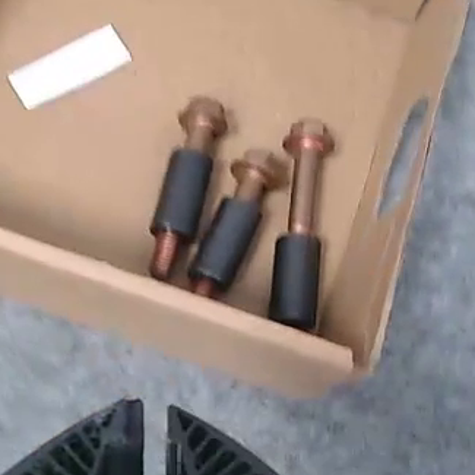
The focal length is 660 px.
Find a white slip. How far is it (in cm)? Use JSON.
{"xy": [69, 67], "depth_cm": 27.9}
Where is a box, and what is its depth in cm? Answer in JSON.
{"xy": [51, 274], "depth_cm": 19.8}
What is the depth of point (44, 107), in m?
0.27
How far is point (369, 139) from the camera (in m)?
0.28
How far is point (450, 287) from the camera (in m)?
0.27
